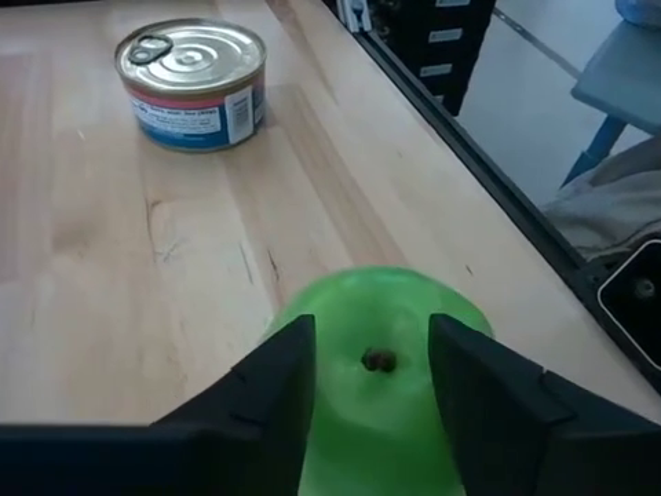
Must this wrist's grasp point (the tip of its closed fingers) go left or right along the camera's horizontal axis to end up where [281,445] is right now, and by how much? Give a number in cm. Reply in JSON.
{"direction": "left", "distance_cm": 1.8}

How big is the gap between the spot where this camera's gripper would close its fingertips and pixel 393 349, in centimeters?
1.0

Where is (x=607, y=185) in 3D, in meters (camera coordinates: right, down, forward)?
(0.295, -0.067, 0.469)

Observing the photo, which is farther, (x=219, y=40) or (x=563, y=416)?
(x=219, y=40)

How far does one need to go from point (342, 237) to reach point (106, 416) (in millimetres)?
130

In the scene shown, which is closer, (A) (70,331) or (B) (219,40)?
(A) (70,331)

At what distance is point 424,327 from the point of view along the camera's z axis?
119mm

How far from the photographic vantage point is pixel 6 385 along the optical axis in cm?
17.0

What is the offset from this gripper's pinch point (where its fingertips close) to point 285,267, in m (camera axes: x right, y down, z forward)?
(-0.033, -0.011, 0.106)

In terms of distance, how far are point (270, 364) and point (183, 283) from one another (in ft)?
0.462

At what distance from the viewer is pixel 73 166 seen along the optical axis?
251mm

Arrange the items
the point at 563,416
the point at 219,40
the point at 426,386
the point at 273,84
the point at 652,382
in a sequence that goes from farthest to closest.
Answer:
the point at 273,84, the point at 219,40, the point at 652,382, the point at 426,386, the point at 563,416

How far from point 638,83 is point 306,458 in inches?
22.36

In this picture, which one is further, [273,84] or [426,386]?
[273,84]

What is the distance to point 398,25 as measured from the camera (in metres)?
0.506

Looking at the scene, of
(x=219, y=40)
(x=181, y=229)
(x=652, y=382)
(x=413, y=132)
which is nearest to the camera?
(x=652, y=382)

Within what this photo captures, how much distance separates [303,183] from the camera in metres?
0.254

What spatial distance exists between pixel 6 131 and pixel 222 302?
186mm

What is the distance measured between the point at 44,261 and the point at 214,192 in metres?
0.087

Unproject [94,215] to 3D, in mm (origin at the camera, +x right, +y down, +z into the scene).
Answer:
(-121, -17, 229)

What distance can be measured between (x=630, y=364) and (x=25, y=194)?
0.306 m

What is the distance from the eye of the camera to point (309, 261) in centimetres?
21.9

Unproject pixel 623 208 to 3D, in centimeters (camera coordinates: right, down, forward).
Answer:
(29.4, -3.9, 44.3)

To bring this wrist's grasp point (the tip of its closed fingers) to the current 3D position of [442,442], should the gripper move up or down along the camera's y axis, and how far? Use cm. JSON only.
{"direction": "down", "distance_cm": 2.3}

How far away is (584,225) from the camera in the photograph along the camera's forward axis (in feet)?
1.512

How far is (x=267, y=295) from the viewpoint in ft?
0.670

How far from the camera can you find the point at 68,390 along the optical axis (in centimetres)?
17.0
